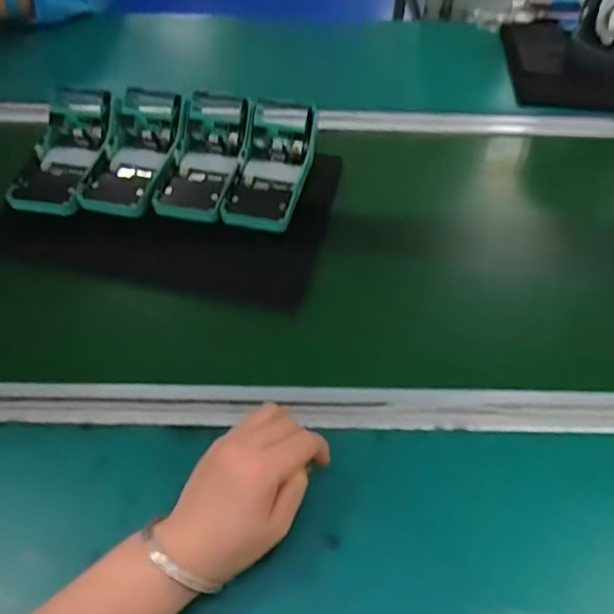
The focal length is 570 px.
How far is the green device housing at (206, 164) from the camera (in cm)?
68.9
